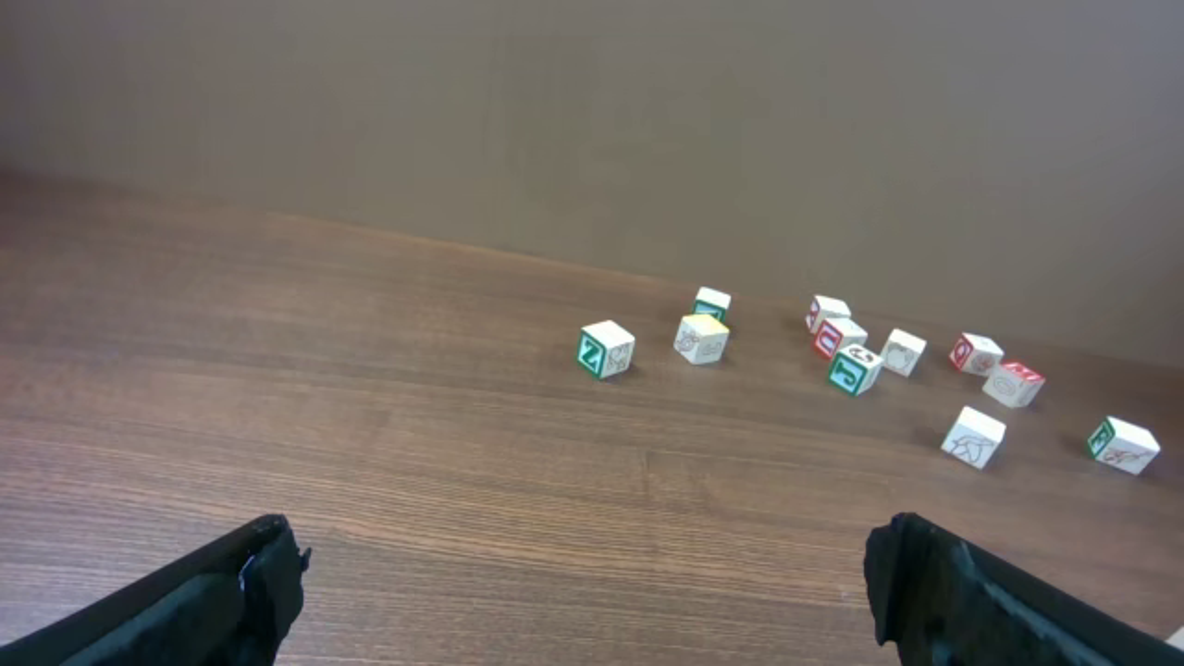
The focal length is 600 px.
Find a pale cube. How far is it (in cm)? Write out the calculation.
Pixel: (972, 443)
Endpoints: (964, 459), (986, 414)
Apparent size = sqrt((986 - 964)^2 + (459 - 414)^2) = 50 px
Actual size: about 3.8 cm
Depth = focal length * actual size / apparent size = 600 * 3.8 / 50 = 45.6 cm
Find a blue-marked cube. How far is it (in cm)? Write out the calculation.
Pixel: (605, 341)
Endpoints: (605, 320), (605, 376)
Apparent size = 376 - 320 = 56 px
Actual size: about 4.2 cm
Depth = focal length * actual size / apparent size = 600 * 4.2 / 56 = 45.0 cm
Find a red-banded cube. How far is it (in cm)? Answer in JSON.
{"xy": [1012, 385], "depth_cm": 53.9}
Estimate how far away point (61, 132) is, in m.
0.564
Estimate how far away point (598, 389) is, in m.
0.442
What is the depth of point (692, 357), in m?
0.498
